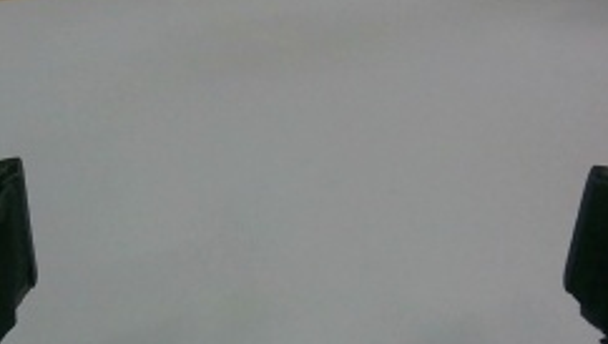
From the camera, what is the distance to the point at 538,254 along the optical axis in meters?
0.23

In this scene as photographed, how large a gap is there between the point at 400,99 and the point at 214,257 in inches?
5.84

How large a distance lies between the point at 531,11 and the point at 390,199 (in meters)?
0.24

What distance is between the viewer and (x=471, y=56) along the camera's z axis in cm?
35.0

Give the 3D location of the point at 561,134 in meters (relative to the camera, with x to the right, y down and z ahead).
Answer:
(0.131, -0.019, 0.293)

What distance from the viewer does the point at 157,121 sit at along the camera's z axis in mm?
278

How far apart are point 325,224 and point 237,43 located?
16.2 centimetres

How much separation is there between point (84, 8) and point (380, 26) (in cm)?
20.8

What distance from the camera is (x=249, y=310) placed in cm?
19.7

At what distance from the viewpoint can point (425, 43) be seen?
359 mm

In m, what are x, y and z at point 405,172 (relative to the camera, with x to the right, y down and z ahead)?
(0.047, 0.000, 0.261)

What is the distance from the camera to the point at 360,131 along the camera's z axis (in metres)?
0.28

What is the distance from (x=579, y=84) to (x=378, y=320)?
21.6 centimetres

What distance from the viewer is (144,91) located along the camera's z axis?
0.976ft

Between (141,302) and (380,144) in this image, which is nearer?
(141,302)

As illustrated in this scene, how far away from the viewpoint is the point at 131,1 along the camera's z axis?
38.6 centimetres

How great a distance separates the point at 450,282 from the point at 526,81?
16.8cm

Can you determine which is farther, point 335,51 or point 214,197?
point 335,51

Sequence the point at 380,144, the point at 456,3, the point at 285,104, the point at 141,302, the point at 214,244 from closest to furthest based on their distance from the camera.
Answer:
1. the point at 141,302
2. the point at 214,244
3. the point at 380,144
4. the point at 285,104
5. the point at 456,3

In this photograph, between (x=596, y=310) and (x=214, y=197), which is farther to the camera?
(x=214, y=197)

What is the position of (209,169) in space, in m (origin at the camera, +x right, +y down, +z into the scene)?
(-0.045, -0.001, 0.253)

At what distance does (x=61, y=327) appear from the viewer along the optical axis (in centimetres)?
18.4

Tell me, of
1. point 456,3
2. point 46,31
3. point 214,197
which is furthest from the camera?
point 456,3
